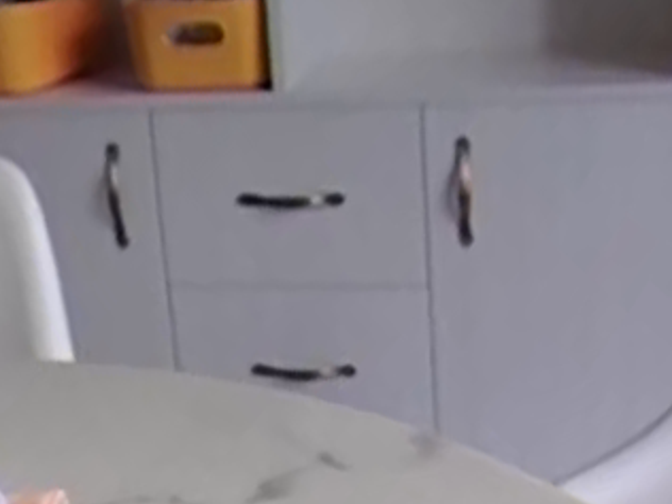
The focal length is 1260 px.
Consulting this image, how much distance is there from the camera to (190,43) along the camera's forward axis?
1.667 metres

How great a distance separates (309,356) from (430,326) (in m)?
0.181

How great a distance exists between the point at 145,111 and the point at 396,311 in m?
0.430

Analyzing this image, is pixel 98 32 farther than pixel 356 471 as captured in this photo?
Yes

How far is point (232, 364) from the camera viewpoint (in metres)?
1.775

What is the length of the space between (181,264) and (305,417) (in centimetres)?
95.7

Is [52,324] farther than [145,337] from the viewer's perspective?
No

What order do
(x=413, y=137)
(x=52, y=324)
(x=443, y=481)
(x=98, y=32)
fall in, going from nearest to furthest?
(x=443, y=481)
(x=52, y=324)
(x=413, y=137)
(x=98, y=32)

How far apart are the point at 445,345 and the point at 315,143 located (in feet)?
1.076

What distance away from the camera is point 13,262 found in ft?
4.126

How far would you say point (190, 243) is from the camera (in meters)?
1.724

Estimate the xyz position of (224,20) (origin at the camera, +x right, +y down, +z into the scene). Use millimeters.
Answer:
(-145, -301, 1640)

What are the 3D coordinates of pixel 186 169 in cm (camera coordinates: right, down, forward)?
(-20.0, -11.1, 169.2)

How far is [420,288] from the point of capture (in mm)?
1705

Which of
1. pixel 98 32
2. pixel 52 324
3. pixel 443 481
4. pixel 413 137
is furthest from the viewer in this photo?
pixel 98 32

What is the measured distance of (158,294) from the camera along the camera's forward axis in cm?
175.6

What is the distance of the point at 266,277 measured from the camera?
5.676 ft

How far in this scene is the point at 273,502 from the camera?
73.4 centimetres

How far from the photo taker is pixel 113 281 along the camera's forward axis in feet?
5.820

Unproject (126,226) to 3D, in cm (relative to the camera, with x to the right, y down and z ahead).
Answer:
(-28.7, -3.5, 174.2)

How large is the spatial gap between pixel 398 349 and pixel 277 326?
17.1 cm

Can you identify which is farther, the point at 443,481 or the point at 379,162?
the point at 379,162

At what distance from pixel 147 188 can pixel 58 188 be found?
132mm
